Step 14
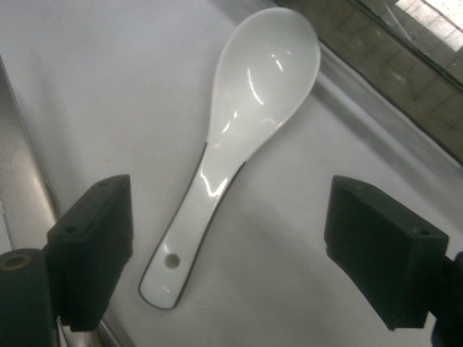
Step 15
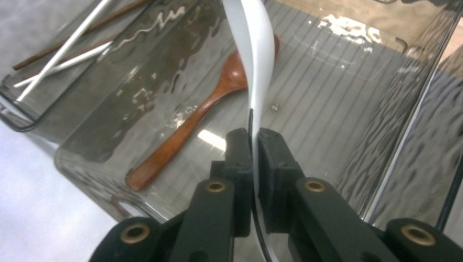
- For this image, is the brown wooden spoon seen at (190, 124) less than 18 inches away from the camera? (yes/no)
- yes
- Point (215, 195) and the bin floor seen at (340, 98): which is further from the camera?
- the bin floor seen at (340, 98)
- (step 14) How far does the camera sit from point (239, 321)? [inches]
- 5.0 inches
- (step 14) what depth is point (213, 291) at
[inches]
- 5.1 inches
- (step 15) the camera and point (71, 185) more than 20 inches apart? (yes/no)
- no
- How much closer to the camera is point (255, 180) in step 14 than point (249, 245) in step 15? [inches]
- 1.3 inches
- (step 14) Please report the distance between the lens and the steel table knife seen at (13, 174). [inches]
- 4.6 inches
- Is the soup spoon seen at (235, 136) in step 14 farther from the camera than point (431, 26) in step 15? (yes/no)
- no
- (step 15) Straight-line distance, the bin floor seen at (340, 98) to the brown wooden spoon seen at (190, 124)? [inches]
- 5.3 inches
